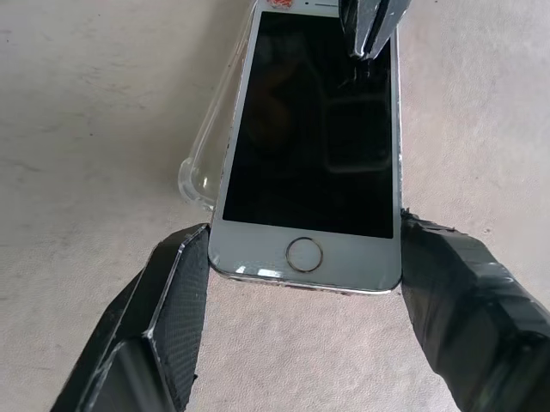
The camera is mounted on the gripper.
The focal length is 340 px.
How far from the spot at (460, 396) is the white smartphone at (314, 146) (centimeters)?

7.3 cm

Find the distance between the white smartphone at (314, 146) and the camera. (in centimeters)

10.5 cm

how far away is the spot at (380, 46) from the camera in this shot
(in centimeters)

11.1 cm

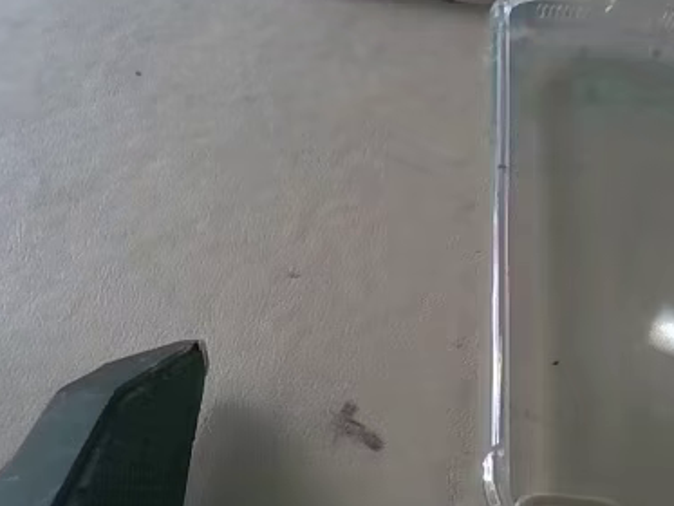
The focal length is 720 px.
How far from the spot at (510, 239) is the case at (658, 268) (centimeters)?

2.7 cm

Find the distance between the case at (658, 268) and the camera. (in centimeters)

12.3 cm

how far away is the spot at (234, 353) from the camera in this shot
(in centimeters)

11.2 cm

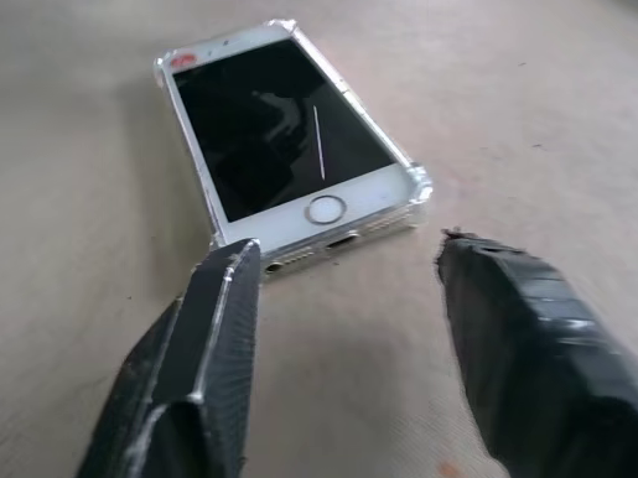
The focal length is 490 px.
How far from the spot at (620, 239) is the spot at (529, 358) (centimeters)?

7.8 cm

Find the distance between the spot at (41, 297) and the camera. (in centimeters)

13.1 cm

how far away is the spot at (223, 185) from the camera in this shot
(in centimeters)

13.9 cm

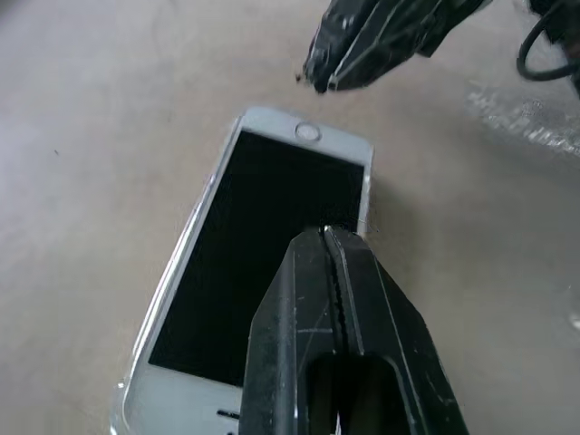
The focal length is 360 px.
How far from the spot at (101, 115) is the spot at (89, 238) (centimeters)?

5.8 cm

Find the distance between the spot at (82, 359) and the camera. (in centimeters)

9.7 cm

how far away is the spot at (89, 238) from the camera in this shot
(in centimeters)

11.5 cm

